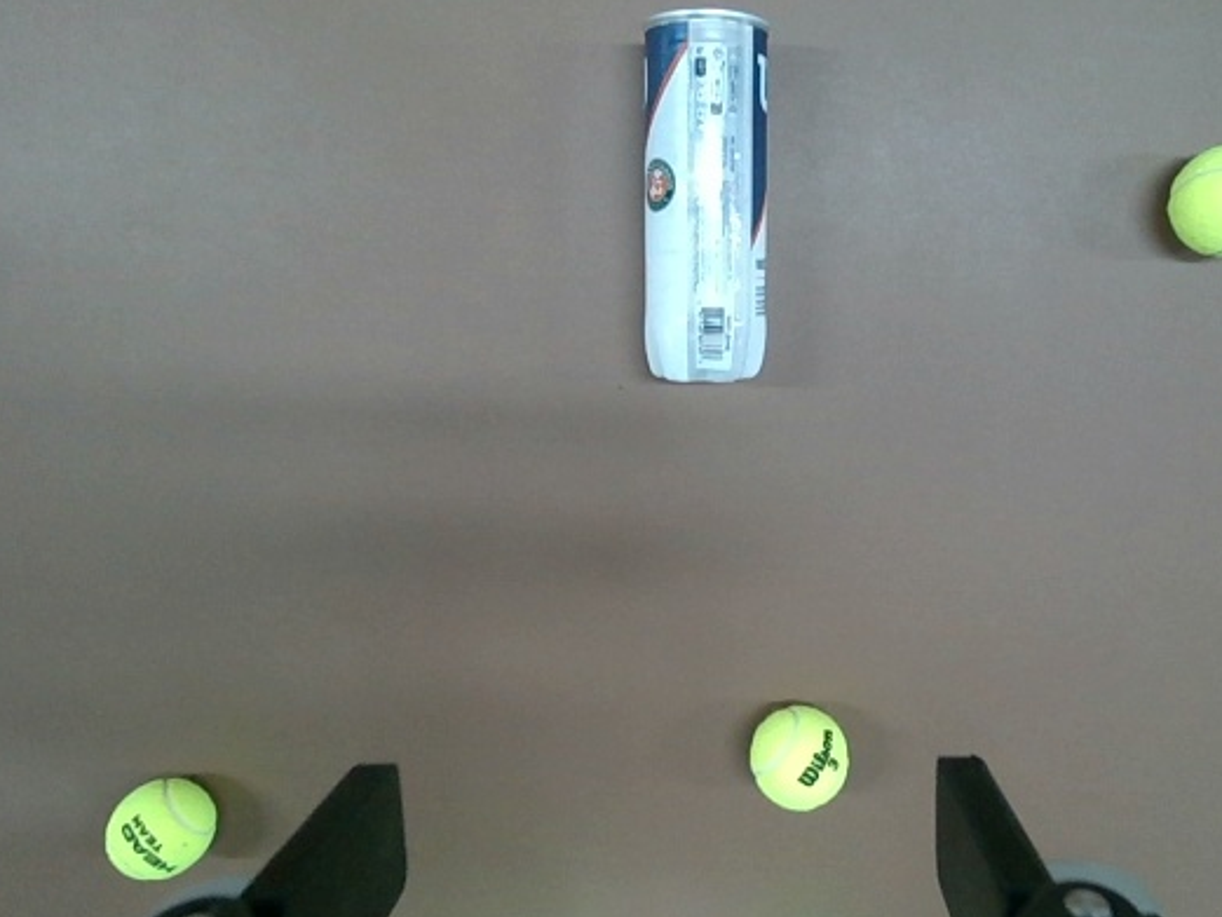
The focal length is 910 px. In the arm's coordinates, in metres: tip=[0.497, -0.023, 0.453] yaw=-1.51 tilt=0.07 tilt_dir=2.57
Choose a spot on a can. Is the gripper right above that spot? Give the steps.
Can: pixel (707, 52)
Spot straight below the gripper: (738, 411)
Gap right in the picture ≈ -0.014 m
Gap up in the picture ≈ 0.213 m
Picture right, in the arm's axes = (cos(yaw), sin(yaw)) = (cos(-1.51), sin(-1.51)) = (0.061, -0.998)
Picture up, in the arm's axes = (-sin(yaw), cos(yaw)) = (0.998, 0.061)
Move = gap right × picture right + gap up × picture up = -0.014 × (0.061, -0.998) + 0.213 × (0.998, 0.061) = (0.212, 0.027) m
Goal = tip + move = (0.497, -0.023) + (0.212, 0.027) = (0.709, 0.004) m
Length of the move = √(0.212² + 0.027²) = 0.214 m
Lined up (within 0.02 m)? 0.214 ≥ 0.02, so no
